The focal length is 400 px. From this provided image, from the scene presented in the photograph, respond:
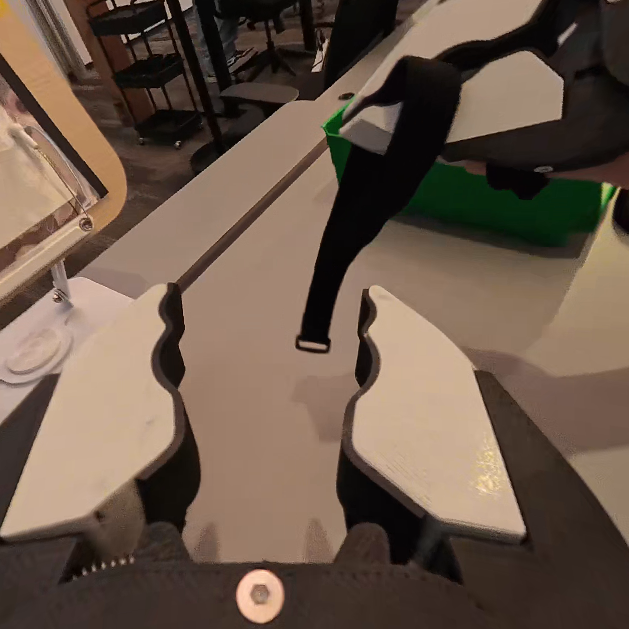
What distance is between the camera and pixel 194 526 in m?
0.29

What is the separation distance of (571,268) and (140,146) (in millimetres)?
2742

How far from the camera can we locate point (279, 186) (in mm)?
609

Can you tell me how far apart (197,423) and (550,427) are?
0.921 ft

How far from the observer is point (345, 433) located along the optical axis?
77 mm

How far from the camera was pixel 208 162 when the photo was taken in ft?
6.80

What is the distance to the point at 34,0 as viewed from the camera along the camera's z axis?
343.3cm

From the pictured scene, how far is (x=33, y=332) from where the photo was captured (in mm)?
441

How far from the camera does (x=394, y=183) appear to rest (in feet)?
0.58

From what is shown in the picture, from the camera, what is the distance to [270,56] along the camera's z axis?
2.72m

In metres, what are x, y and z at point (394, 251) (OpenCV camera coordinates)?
(0.086, -0.071, 0.473)

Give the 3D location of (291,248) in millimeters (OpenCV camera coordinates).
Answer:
(-33, -81, 500)

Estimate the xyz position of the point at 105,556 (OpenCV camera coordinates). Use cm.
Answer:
(-3.3, 3.8, 6.0)

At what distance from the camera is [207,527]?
294 millimetres
